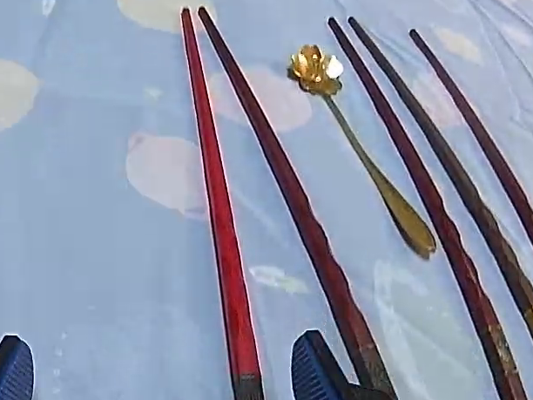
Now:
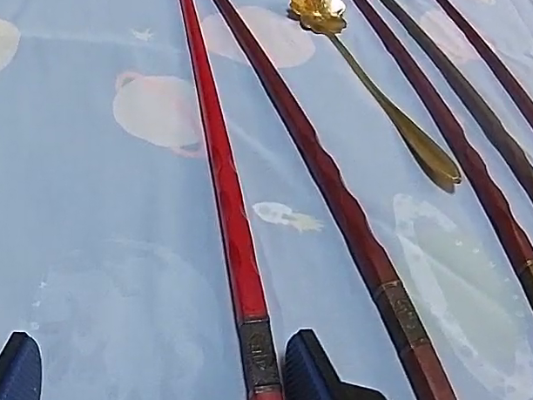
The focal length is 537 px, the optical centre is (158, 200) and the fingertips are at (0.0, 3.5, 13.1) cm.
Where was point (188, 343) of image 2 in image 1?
[191, 395]
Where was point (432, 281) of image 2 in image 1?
[403, 343]
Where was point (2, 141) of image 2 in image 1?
[21, 194]
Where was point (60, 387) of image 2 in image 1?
out of view
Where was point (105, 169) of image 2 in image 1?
[119, 229]
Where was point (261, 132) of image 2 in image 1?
[259, 197]
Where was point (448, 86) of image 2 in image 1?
[432, 152]
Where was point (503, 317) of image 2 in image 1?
[465, 375]
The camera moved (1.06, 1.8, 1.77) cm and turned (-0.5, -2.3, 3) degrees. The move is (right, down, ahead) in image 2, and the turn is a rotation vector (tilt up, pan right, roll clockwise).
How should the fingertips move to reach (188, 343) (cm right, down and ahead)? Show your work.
In image 1: (191, 395)
Lens distortion: too large to triangulate
Estimated depth ≈ 12.7 cm
Right of the camera = (x - centre x) × depth / focal length = (188 - 158) × 12.7 / 537 = 0.7 cm
Down from the camera = (y - centre y) × depth / focal length = (343 - 200) × 12.7 / 537 = 3.4 cm
Offset = (right, down, depth) - fingertips = (0.7, 3.4, 12.7) - (0.0, 3.5, 13.1) = (0.7, -0.1, -0.4) cm
Would the fingertips close on that exact spot? yes
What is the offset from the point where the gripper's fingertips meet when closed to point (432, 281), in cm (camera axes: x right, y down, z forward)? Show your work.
In image 1: (403, 343)
Lens distortion: too large to triangulate
Estimated depth ≈ 13.8 cm
Right of the camera ≈ 7.8 cm
Down from the camera ≈ 2.3 cm
Offset = (right, down, depth) - fingertips = (7.8, 2.3, 13.8) - (0.0, 3.5, 13.1) = (7.8, -1.2, 0.7) cm
Would the fingertips close on that exact spot? no
